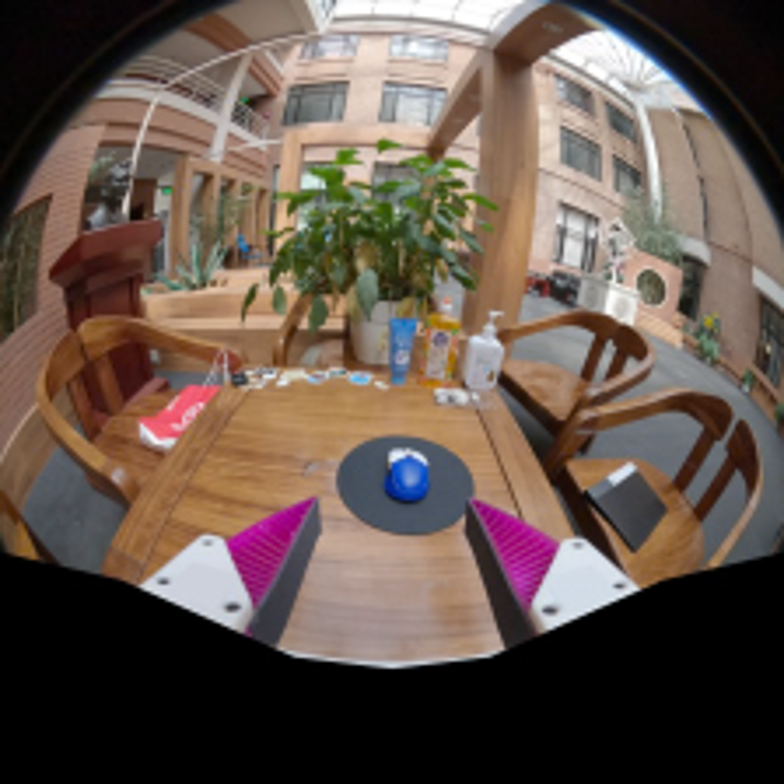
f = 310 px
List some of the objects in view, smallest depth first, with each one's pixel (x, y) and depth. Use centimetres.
1. blue computer mouse: [407, 477]; 41.7 cm
2. round black mat: [358, 481]; 45.2 cm
3. black notebook: [624, 498]; 60.8 cm
4. red paper bag: [159, 432]; 63.6 cm
5. blue squeeze tube: [400, 330]; 69.5 cm
6. white pump bottle: [484, 355]; 70.8 cm
7. yellow liquid bottle: [439, 365]; 71.9 cm
8. wooden chair: [551, 393]; 114.5 cm
9. wooden chair: [323, 355]; 134.2 cm
10. white statue: [617, 239]; 433.3 cm

